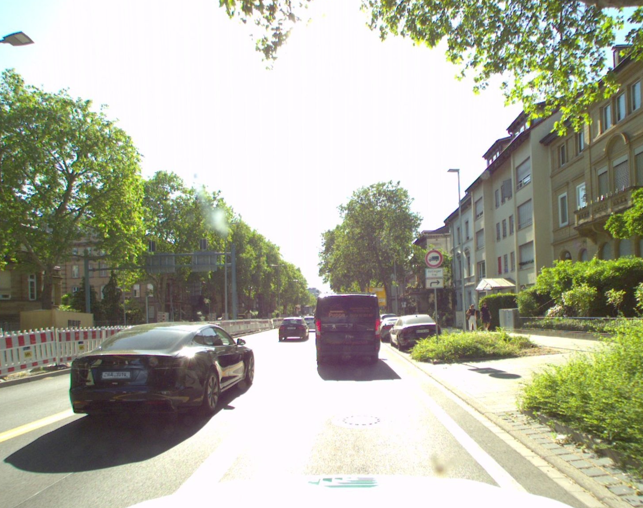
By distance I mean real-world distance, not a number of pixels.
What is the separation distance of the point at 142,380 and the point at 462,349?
9.89 m

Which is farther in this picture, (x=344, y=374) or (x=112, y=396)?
(x=344, y=374)

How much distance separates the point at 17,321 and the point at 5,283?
10.2ft

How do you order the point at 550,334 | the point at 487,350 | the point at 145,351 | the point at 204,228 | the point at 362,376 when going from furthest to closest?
the point at 204,228 → the point at 550,334 → the point at 487,350 → the point at 362,376 → the point at 145,351

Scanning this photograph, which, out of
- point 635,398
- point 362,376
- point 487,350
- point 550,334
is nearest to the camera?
point 635,398

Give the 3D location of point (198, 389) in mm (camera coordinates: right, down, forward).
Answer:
(-1742, 1929, 6027)

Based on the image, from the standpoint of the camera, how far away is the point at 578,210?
21862mm

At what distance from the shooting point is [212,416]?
645 cm

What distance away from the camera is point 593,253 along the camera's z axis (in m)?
22.2

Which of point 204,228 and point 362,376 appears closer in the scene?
point 362,376

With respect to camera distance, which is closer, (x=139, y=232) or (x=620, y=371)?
(x=620, y=371)

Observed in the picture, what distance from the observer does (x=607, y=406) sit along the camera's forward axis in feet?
13.4

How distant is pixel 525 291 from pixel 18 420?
27052mm

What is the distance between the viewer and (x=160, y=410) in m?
5.31

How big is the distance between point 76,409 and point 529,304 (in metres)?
21.4

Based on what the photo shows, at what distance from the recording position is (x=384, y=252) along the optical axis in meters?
51.5

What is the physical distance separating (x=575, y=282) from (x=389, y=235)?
123ft

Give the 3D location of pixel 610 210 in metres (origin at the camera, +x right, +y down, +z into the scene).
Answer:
(13.12, -1.87, 19.38)

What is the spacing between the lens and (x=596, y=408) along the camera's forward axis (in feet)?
14.1

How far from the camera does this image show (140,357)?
5.56 metres

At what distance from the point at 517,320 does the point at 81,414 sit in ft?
69.8

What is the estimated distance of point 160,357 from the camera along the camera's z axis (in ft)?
18.4

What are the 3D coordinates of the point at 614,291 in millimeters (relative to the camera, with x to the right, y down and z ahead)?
(12152, 1561, 17238)
